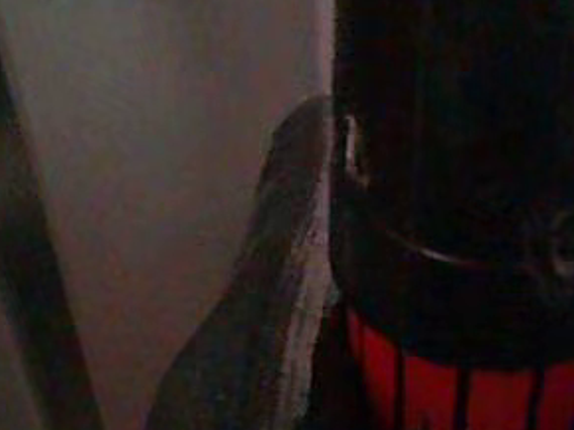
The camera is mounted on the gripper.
Operator: Let me know the depth of the spot at pixel (513, 387).
(A) 0.107 m (B) 0.059 m
Robot: B
Operator: Let me know the depth of the spot at pixel (10, 266).
(A) 0.555 m (B) 1.160 m
Robot: A
Operator: Let me know the depth of the spot at pixel (557, 423).
(A) 0.023 m (B) 0.063 m (C) 0.038 m
Robot: B
Operator: Let me know the depth of the spot at pixel (286, 284).
(A) 0.122 m (B) 0.068 m
Robot: B
Operator: Let me know the depth of the spot at pixel (72, 76).
(A) 0.269 m (B) 0.540 m (C) 1.082 m (D) 2.169 m
Robot: B
